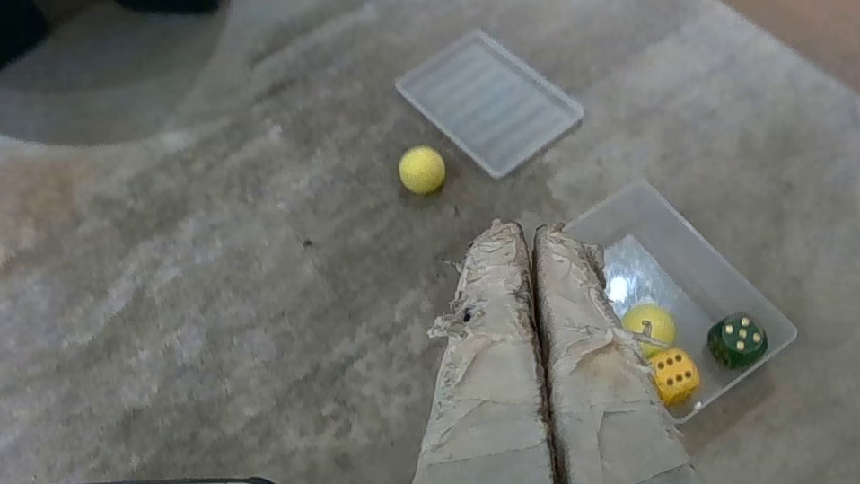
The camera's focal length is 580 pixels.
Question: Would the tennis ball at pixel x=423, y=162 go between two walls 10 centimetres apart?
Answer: yes

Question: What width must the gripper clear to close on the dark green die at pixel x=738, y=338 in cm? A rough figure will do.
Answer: 6 centimetres

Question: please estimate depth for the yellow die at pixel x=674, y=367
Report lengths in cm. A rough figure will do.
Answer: 64 centimetres

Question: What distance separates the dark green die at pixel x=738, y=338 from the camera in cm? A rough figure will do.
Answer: 65 centimetres

